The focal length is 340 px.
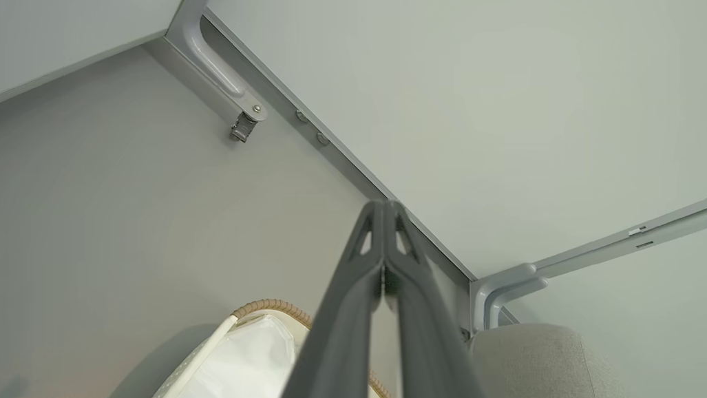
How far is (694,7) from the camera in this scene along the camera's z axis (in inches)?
17.12

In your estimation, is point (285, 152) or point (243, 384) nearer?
point (243, 384)

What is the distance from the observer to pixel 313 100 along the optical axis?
0.71 metres

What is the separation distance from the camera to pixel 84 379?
376 millimetres

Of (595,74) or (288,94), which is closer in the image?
(595,74)

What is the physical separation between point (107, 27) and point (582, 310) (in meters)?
1.19

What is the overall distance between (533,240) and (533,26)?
1.617 feet

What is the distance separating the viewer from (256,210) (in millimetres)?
624

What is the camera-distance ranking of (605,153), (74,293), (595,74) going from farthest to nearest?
(605,153)
(595,74)
(74,293)

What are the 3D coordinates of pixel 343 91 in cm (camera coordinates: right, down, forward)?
(-1.9, -21.7, 67.8)

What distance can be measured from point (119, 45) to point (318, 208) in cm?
43.4

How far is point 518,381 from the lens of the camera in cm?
57.9

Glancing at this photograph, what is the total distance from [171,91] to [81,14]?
0.794ft

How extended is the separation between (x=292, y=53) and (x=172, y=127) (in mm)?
260

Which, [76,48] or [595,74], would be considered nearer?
[76,48]

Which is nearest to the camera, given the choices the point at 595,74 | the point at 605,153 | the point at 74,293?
the point at 74,293

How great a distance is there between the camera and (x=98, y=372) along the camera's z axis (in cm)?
38.7

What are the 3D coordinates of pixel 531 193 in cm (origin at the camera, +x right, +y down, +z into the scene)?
(39.1, -1.3, 71.3)

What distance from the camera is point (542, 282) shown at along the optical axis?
0.86 metres

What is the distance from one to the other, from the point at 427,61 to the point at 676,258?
2.414 ft

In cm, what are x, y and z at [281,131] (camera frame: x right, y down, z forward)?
(-15.9, -15.2, 75.4)

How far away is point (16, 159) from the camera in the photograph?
0.42 meters

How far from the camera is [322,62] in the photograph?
0.65m
